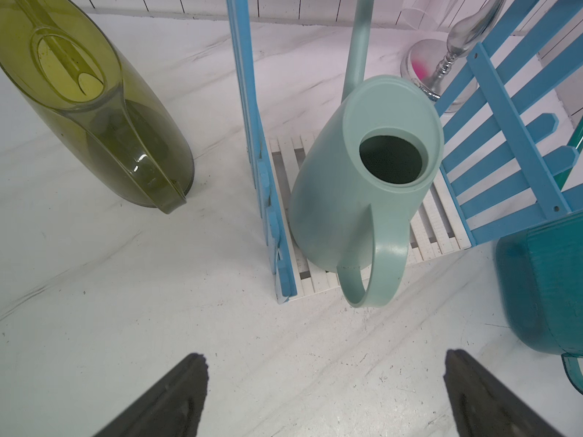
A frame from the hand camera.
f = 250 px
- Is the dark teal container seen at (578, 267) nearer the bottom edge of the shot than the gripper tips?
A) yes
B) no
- B)
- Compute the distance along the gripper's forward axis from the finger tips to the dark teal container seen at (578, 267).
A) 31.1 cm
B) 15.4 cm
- B)
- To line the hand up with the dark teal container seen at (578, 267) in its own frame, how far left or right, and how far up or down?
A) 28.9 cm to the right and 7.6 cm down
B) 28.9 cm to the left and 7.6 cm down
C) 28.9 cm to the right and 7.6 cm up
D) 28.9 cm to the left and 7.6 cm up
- A)
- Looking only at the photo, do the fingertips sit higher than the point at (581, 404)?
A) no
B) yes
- B)
